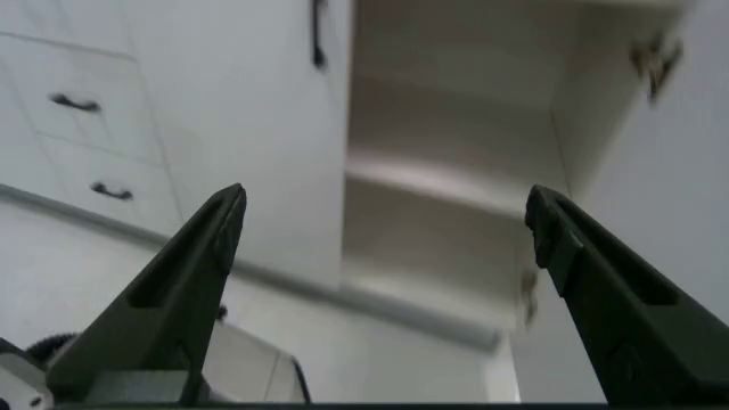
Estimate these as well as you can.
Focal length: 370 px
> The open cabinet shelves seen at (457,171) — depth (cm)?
63
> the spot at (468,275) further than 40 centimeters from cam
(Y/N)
Y
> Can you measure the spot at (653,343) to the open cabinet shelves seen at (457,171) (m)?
0.58
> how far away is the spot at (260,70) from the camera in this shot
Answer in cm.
57
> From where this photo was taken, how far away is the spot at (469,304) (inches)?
29
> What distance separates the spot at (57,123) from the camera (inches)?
33
